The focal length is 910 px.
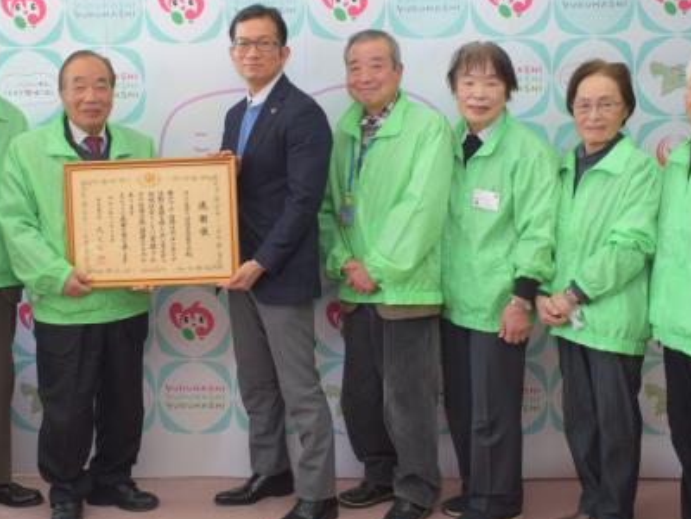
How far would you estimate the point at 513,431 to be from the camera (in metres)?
2.81

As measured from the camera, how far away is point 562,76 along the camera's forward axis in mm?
3181

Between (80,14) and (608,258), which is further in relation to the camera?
(80,14)

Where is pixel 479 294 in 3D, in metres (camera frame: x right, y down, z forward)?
(0.40, 0.11, 2.76)

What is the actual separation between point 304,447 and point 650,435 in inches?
51.0

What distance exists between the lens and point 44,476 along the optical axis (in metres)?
2.88

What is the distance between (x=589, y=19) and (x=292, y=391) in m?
1.61

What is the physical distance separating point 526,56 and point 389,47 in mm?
622

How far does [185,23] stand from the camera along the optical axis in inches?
123

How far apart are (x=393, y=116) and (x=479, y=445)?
104cm

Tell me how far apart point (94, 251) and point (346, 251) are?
79 centimetres

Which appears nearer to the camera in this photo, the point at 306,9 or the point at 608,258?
the point at 608,258

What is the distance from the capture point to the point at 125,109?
316 cm

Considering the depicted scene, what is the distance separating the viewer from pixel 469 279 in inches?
109

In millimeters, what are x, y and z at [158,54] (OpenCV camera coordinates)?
(-654, -715, 3146)

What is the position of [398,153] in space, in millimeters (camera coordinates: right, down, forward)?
(158, -321, 2773)

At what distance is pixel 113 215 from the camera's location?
2.75 metres

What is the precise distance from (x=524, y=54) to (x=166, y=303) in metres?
1.52

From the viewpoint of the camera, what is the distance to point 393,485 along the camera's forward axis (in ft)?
10.1

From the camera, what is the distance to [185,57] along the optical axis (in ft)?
10.3
